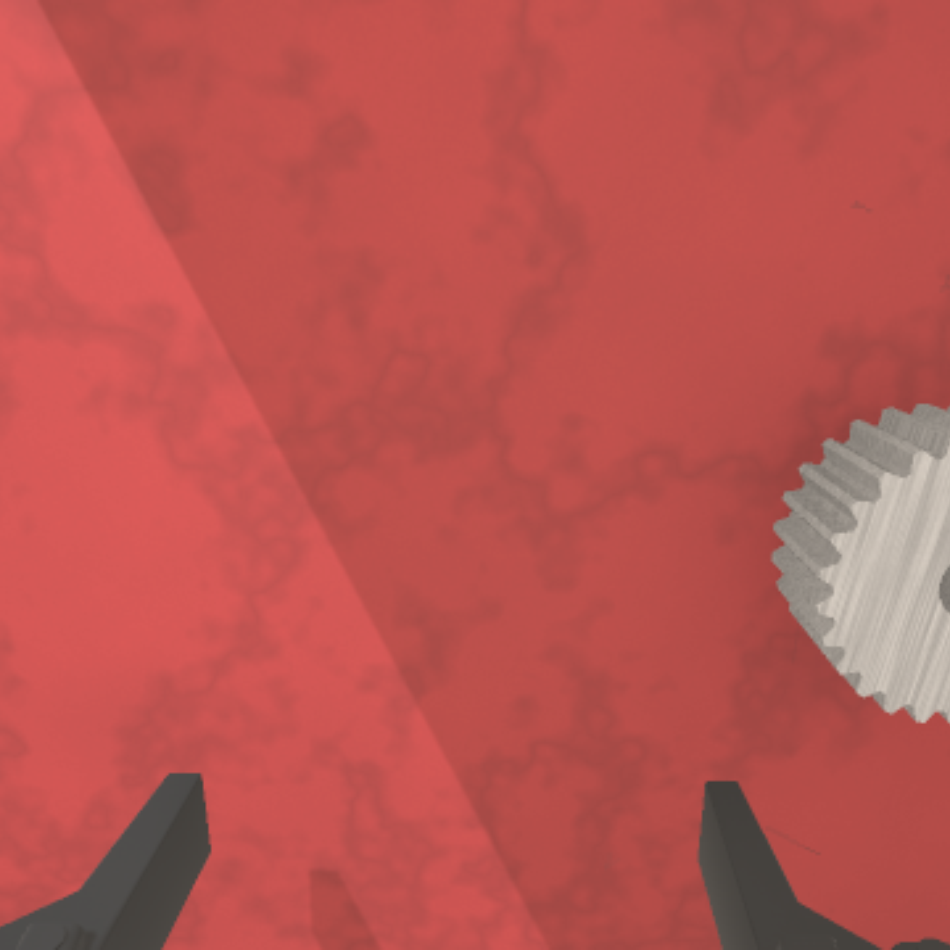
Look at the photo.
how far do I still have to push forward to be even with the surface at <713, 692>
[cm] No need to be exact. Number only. 2
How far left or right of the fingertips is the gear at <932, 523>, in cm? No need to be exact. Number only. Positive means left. -7
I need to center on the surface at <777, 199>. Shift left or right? right
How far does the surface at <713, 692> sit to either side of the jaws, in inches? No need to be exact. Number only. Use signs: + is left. -2
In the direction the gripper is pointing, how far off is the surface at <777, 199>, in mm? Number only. 26
